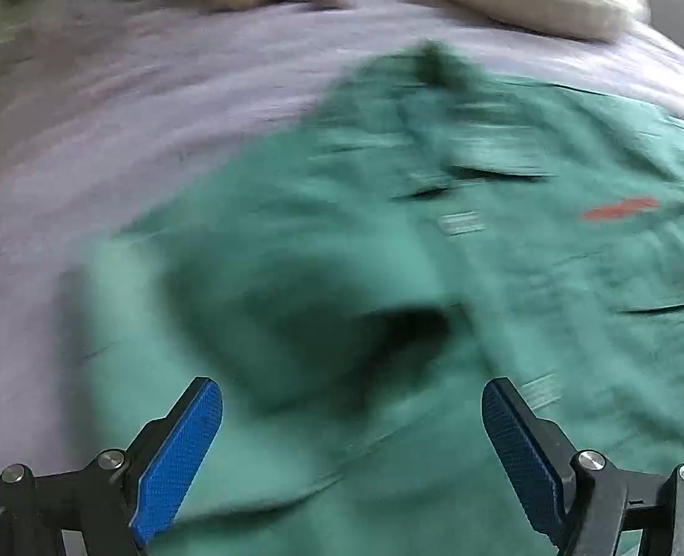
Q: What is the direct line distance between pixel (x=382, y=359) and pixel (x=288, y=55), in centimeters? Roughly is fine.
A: 34 centimeters.
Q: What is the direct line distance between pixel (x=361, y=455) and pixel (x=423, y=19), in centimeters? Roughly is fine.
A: 49 centimeters.
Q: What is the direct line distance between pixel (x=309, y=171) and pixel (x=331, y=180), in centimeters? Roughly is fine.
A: 2 centimeters.
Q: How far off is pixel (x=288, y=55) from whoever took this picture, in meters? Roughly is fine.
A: 0.36 meters.
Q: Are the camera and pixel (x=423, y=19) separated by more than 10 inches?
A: Yes.
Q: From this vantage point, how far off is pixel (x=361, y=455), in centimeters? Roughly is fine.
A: 16 centimeters.
